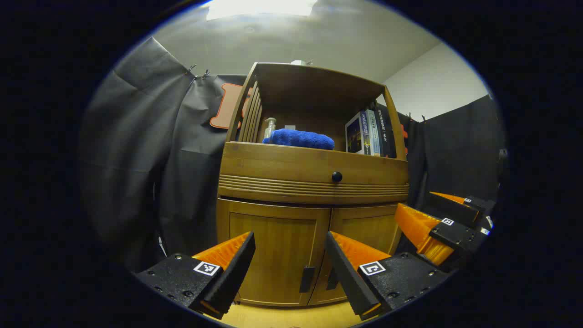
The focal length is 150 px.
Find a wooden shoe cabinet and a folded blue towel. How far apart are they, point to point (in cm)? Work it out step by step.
Wooden shoe cabinet: pixel (314, 175), depth ≈ 33.6 cm
Folded blue towel: pixel (300, 139), depth ≈ 38.3 cm
Difference across the image ≈ 11.0 cm
Depth difference = 38.3 - 33.6 = 4.7 cm
Total distance = √(difference across the image² + depth difference²) = √(11.0² + 4.7²) = 12.0 cm
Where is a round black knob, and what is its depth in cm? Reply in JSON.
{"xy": [336, 176], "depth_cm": 32.6}
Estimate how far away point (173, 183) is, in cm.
52.0
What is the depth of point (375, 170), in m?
0.355
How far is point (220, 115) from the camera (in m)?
0.736
